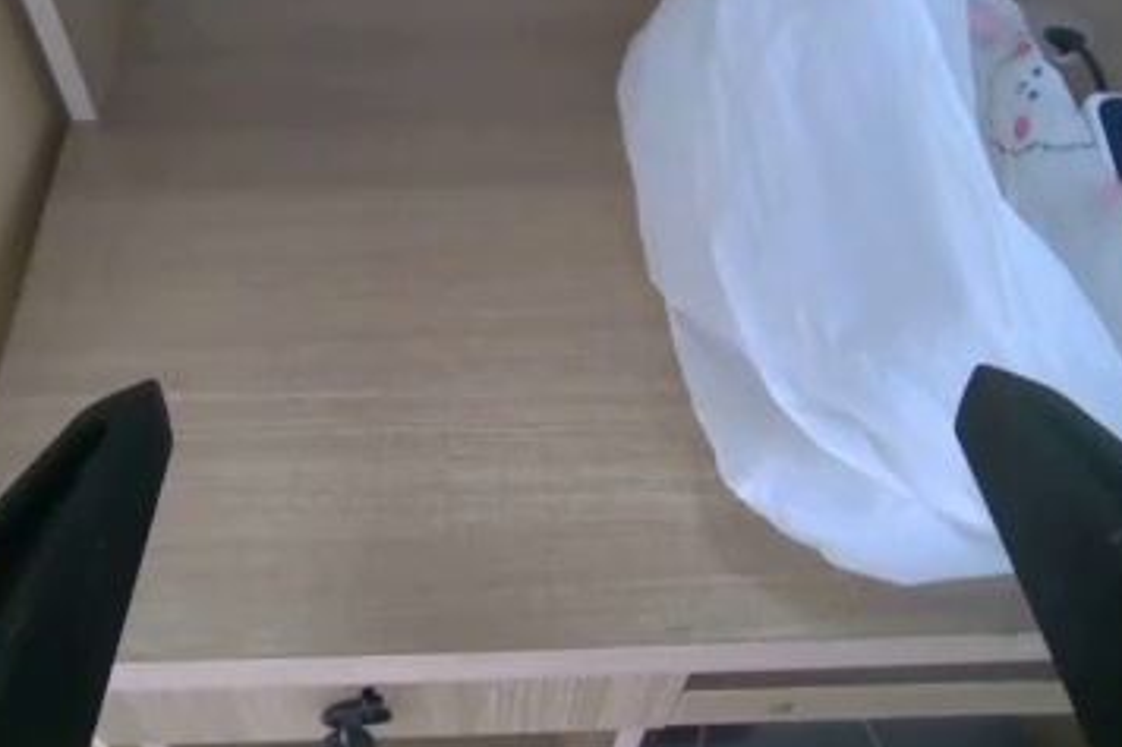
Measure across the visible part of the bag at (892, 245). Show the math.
Real size ≈ 21.3 cm
Edges: (678, 358), (1091, 141)
Apparent size = √((1091 − 678)² + (358 − 141)²) = 467 px
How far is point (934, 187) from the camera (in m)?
0.339
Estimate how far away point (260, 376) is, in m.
0.467
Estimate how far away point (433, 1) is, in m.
0.626
